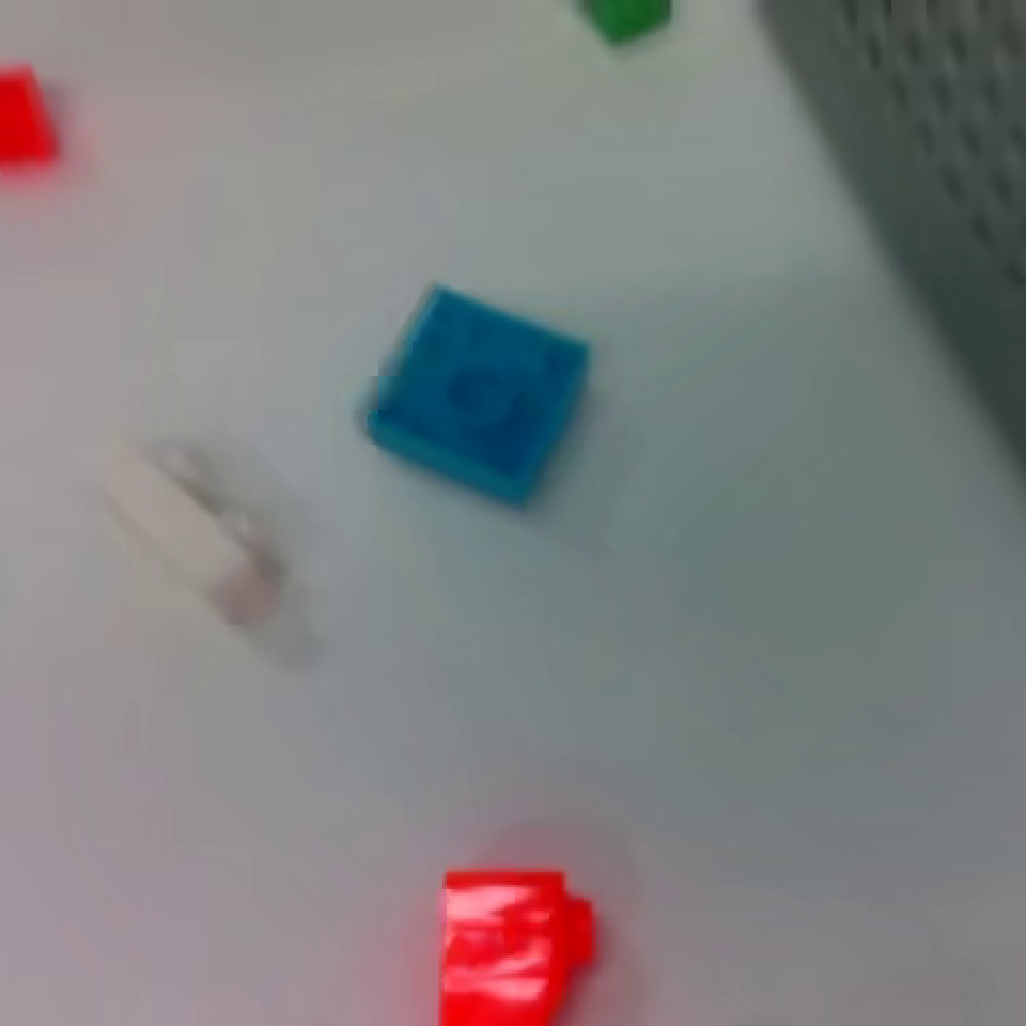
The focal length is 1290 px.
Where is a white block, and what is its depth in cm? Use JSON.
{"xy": [199, 524], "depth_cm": 21.8}
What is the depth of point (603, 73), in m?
0.272
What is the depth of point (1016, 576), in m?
0.231
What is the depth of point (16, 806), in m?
0.204
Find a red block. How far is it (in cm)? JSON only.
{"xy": [514, 941], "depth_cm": 18.5}
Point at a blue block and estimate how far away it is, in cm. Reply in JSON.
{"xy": [479, 390], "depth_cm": 22.8}
